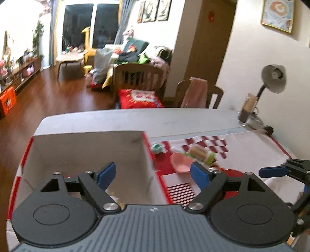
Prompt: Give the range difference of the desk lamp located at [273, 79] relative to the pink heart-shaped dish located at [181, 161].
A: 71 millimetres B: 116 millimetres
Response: A

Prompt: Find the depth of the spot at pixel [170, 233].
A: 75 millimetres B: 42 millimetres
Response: B

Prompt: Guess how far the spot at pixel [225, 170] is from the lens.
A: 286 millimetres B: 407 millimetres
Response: B

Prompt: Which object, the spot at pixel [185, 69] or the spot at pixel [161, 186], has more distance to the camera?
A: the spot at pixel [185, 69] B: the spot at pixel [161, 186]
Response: A

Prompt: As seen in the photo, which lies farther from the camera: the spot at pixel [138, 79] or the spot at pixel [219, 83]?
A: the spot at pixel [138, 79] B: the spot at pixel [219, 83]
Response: A

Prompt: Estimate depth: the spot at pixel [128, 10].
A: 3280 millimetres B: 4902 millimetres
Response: A

